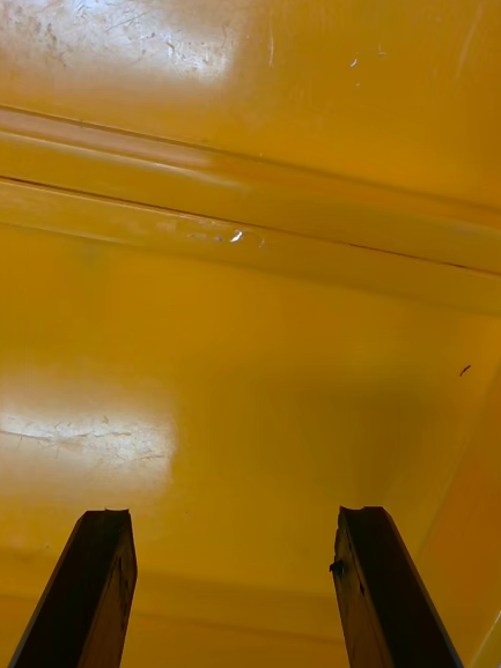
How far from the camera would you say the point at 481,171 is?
0.209m

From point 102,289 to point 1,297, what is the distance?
0.173 feet

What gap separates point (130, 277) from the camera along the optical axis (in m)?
0.225

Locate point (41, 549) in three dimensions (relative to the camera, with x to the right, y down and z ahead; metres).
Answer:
(-0.135, 0.138, 0.294)

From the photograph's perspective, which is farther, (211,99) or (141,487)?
(141,487)

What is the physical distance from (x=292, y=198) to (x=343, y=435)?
0.158 meters

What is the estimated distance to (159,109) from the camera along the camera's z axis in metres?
0.195

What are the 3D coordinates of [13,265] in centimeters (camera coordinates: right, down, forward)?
(-11.8, -3.4, 22.1)

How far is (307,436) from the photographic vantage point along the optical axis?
26.4 centimetres

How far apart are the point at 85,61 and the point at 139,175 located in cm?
8.5

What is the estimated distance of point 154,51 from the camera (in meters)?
0.186

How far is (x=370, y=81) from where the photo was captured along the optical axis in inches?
7.60

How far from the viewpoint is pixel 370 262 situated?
0.159 meters

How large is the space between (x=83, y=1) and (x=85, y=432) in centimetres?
21.3

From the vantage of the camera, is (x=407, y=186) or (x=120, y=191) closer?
(x=120, y=191)

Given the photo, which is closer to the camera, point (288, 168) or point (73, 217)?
point (73, 217)

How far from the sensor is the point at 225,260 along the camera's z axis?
158mm

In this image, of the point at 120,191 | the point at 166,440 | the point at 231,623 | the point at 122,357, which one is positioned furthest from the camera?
the point at 231,623

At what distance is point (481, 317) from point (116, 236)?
188 mm

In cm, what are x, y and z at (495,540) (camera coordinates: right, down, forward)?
(12.3, 10.3, 23.5)

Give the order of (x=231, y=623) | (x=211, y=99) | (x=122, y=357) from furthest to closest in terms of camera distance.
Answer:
(x=231, y=623)
(x=122, y=357)
(x=211, y=99)

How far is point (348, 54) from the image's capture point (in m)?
0.189

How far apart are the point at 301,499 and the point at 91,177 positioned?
0.221 metres
